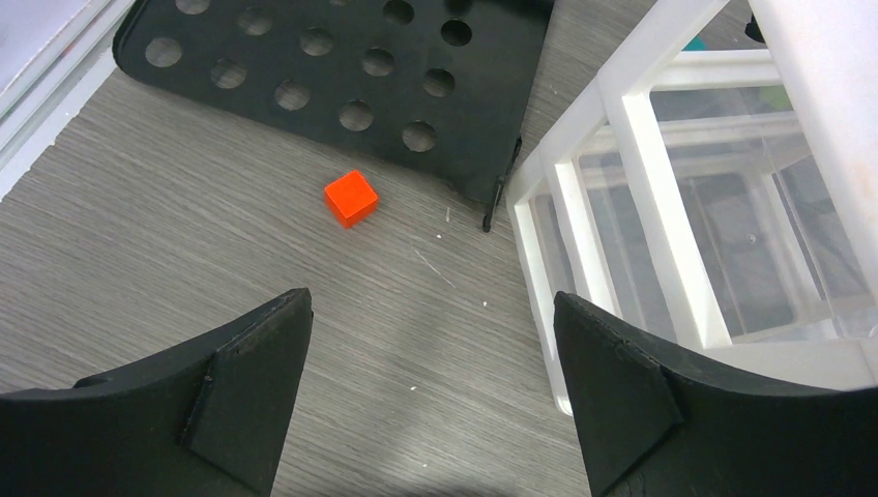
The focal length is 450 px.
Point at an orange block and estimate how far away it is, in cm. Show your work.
Position in the image: (349, 194)
Edges: (338, 180), (365, 218)
Span in pixels = sqrt((365 - 338)^2 + (218 - 180)^2) = 47 px
True span: about 2.9 cm
Distance from the camera = focal length * true span / span in pixels = 450 * 2.9 / 47 = 27.8 cm
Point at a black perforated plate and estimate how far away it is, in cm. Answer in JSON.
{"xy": [394, 78], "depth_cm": 32.3}
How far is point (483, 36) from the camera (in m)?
0.345
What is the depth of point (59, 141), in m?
0.275
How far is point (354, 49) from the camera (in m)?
0.323
